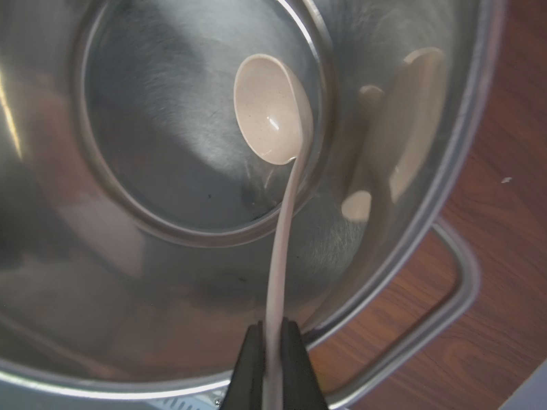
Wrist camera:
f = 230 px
The image puts the spoon near (273, 113) at a depth of 0.187 m.
In the real scene, the point at (478, 324) and the spoon near (273, 113) are separated by 0.359 m, point to point.
From the lens, the point at (498, 271) is about 0.294 m away.
Looking at the point at (252, 390) and the point at (507, 64), the camera sits closer to the point at (252, 390).
In this image, the depth of the point at (511, 309) is roughly 0.306 m.
